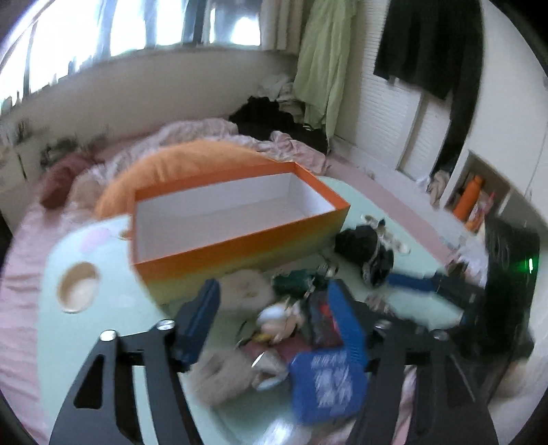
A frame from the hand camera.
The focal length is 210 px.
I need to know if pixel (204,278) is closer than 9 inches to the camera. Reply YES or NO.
YES

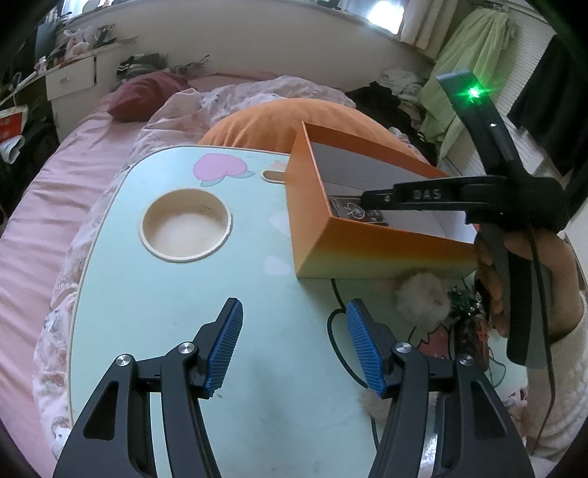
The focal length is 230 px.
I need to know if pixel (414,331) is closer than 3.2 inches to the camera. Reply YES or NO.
NO

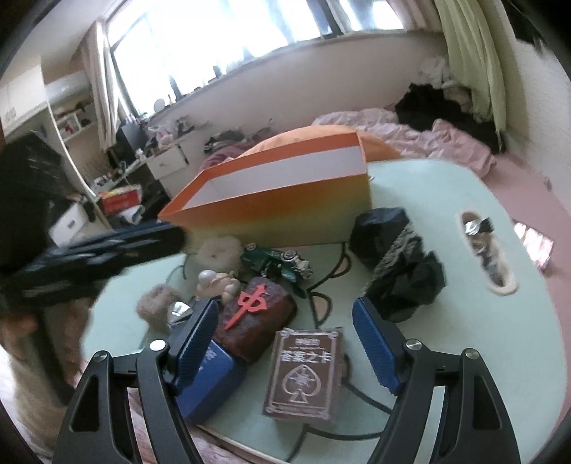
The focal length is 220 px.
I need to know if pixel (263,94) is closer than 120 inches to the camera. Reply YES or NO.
YES

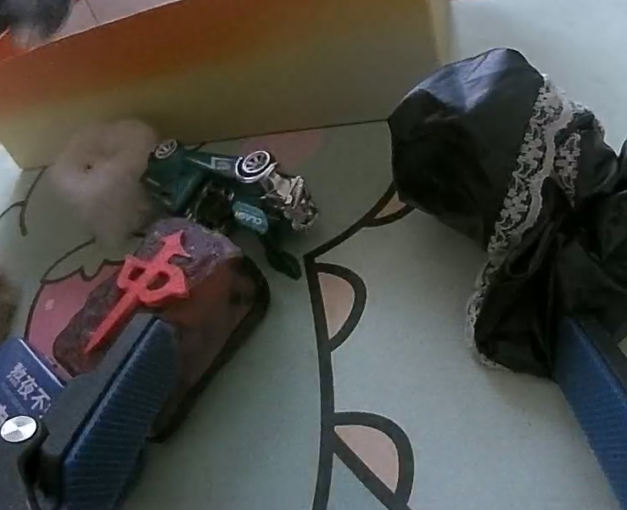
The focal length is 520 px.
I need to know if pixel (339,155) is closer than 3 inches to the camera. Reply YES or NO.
NO

